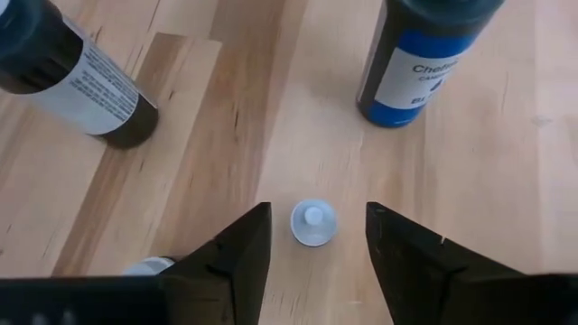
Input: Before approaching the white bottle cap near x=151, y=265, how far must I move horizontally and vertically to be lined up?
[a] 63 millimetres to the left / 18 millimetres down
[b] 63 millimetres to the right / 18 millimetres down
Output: [a] 63 millimetres to the left / 18 millimetres down
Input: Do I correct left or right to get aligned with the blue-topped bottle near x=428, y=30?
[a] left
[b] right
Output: [b] right
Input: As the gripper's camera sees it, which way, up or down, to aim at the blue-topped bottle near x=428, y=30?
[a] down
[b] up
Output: [b] up
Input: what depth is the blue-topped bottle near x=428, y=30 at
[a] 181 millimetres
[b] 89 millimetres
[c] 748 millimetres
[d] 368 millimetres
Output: [b] 89 millimetres
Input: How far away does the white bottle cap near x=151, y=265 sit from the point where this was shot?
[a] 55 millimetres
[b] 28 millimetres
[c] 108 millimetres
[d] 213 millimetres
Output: [c] 108 millimetres
